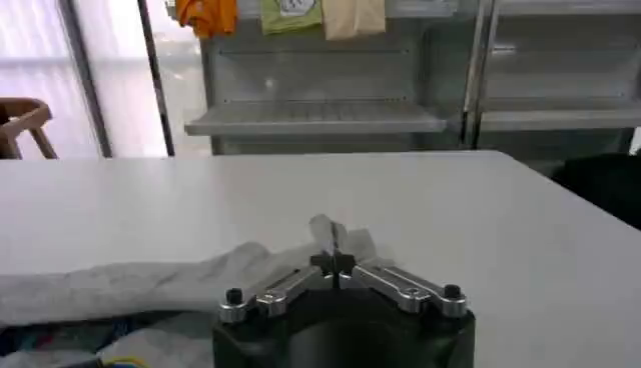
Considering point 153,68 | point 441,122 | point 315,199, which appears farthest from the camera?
point 441,122

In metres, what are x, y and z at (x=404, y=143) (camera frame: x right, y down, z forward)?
(0.364, -0.214, 1.516)

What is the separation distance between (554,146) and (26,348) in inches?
73.82

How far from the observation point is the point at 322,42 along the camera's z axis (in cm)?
139.0

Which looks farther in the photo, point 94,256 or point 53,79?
point 53,79

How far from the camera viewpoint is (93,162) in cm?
59.7

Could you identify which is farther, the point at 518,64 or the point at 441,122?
the point at 518,64

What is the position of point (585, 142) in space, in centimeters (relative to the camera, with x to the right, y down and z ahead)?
(122.9, -22.5, 154.5)

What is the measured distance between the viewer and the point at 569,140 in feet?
5.048

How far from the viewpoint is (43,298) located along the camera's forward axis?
0.256 m

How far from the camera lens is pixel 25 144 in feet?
5.878

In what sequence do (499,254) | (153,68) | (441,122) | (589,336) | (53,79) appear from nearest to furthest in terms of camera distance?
(589,336) → (499,254) → (153,68) → (441,122) → (53,79)

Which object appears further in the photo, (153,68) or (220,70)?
(220,70)

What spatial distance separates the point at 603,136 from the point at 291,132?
1.478 metres

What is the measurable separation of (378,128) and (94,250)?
950mm

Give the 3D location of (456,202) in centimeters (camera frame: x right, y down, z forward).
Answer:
(17.3, 1.6, 43.4)

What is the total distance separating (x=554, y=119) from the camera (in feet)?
3.891

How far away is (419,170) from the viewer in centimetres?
54.1

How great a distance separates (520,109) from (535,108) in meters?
0.069

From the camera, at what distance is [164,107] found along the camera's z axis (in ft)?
3.339

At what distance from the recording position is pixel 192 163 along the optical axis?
0.580 meters

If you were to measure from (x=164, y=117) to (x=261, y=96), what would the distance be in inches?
21.27

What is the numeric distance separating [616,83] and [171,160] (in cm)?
184.7
